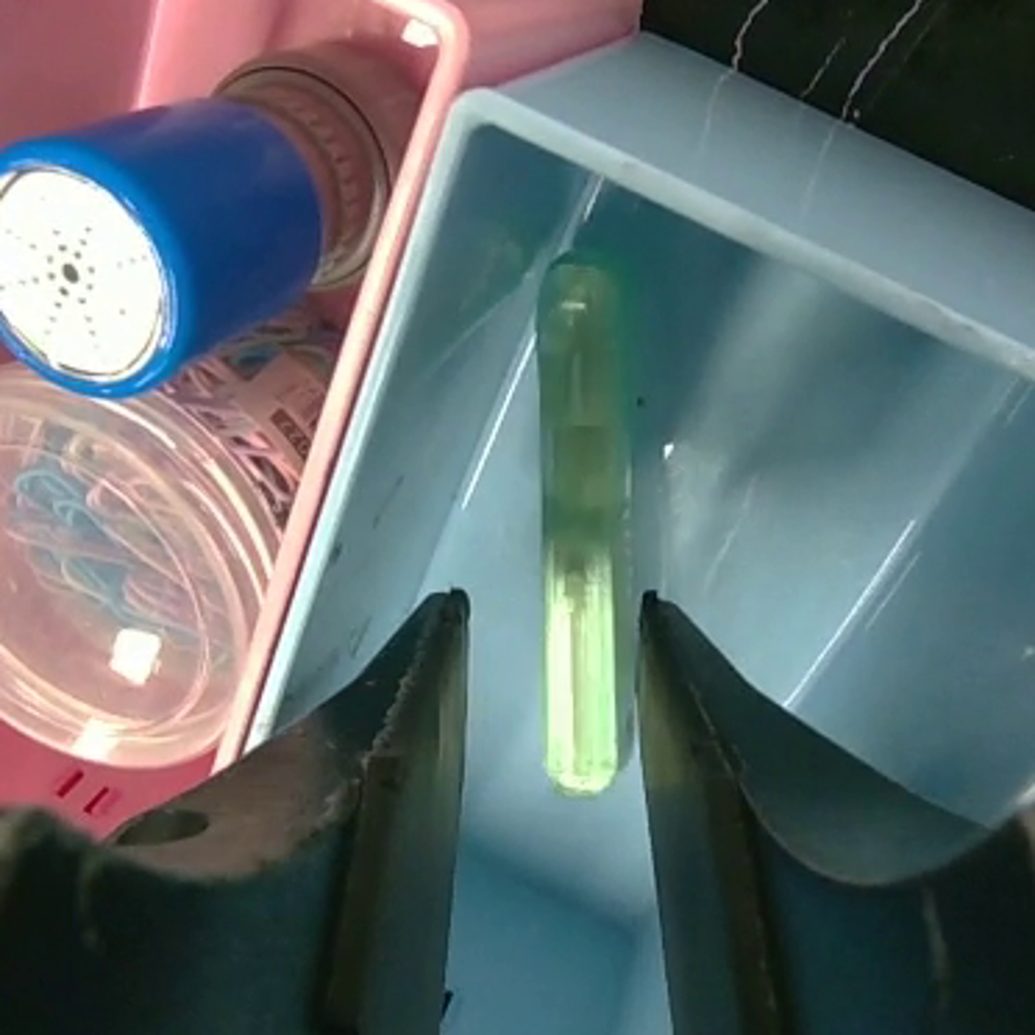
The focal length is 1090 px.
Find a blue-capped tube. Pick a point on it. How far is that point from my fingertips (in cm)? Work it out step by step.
Where the fingertips would meet: at (548, 624), depth ≈ 14.9 cm
Blue-capped tube: at (121, 249), depth ≈ 10.6 cm
Forward = object depth − fingertip depth = 10.6 − 14.9 = -4.3 cm
Right of the fingertips ≈ -4.1 cm
Down from the fingertips ≈ -4.2 cm
Distance = √(forward² + right² + down²) = √((-4.3)² + (-4.1)² + (-4.2)²) = 7.3 cm
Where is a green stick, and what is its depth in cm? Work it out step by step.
Location: (580, 443)
Edges: (583, 254), (588, 794)
Size in the image = √((588 − 583)² + (794 − 254)²) = 540 px
True size ≈ 8.3 cm
Distance from the camera = focal length × true size ÷ size in the image = 1090 × 8.3 ÷ 540 = 16.8 cm
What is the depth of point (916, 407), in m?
0.157
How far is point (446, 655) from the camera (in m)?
0.121
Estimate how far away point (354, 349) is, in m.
0.098
